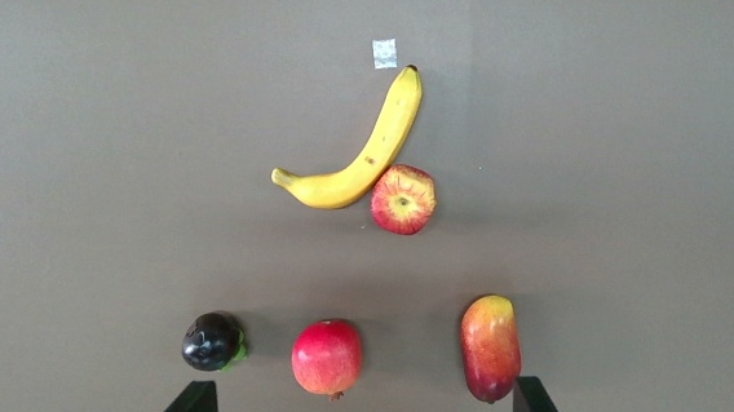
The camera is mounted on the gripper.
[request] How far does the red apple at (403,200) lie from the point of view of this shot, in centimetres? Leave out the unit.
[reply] 49.7
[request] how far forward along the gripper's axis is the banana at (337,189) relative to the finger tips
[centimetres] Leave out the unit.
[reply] 36.5
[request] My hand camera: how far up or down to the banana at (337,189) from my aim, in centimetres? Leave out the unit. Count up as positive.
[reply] 4.2
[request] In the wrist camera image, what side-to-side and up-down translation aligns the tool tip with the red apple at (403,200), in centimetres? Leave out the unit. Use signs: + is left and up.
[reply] (-1.3, 3.3)
